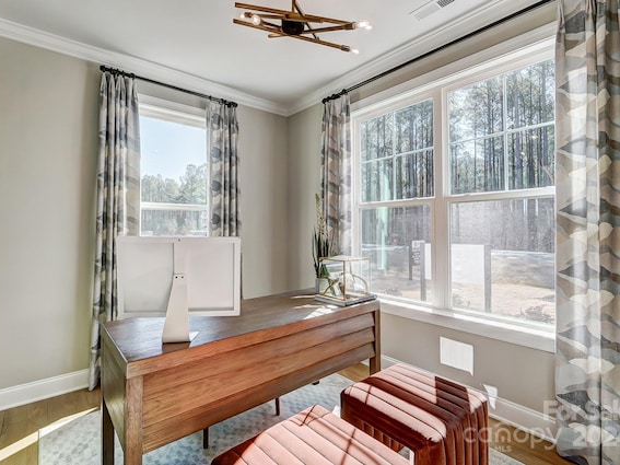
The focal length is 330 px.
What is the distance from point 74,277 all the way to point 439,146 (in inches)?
125

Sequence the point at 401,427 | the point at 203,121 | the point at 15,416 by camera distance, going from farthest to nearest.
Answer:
the point at 203,121, the point at 15,416, the point at 401,427

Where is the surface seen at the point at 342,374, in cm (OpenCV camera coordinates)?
(29, 127, 298)

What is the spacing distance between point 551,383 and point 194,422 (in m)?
2.06

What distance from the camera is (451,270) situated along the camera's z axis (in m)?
2.65

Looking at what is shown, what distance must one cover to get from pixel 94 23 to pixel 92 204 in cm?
138

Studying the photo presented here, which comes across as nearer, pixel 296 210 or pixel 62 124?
pixel 62 124

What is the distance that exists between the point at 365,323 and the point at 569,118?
1.68 meters

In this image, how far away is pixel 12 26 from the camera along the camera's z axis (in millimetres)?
2415

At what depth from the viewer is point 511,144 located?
234 cm

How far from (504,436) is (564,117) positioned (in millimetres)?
1965

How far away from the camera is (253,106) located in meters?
3.86

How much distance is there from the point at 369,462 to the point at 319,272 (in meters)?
1.35

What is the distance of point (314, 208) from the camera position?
150 inches

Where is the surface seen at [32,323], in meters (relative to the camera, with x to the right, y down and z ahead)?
(-2.15, 0.70, 2.54)

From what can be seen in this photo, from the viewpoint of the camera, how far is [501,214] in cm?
238

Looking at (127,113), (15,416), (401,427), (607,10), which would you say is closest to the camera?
(401,427)

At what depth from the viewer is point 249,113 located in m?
3.85

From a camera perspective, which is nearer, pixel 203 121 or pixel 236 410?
pixel 236 410

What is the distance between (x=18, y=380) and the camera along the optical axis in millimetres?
2482

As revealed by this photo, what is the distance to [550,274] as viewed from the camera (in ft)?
7.12

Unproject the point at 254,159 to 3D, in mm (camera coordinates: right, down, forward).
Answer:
(-657, -861, 3899)

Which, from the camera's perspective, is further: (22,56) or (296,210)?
(296,210)
